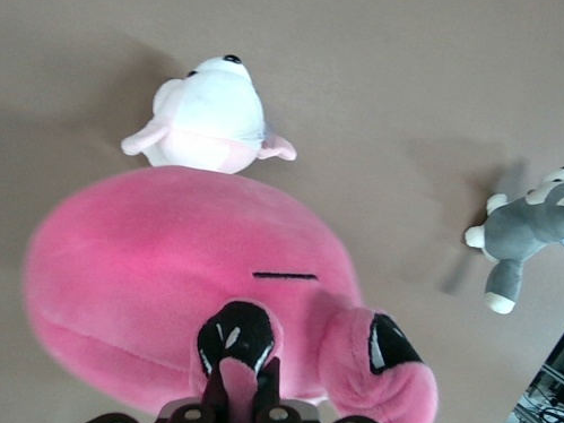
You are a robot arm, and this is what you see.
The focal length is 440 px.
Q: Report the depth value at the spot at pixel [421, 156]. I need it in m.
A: 0.71 m
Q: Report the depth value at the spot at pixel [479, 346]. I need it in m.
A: 0.97 m
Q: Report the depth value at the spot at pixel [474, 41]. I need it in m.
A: 0.68 m
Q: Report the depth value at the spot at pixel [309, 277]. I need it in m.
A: 0.19 m
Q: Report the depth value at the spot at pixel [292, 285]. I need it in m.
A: 0.19 m
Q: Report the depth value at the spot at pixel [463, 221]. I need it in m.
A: 0.80 m
